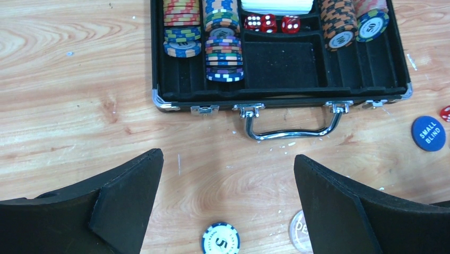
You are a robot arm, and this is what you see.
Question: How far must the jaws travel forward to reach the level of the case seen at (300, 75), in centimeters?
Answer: 15.3 cm.

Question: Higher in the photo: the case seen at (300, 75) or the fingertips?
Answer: The case seen at (300, 75).

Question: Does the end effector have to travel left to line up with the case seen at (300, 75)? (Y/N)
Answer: N.

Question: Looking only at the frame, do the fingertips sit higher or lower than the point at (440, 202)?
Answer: Higher.

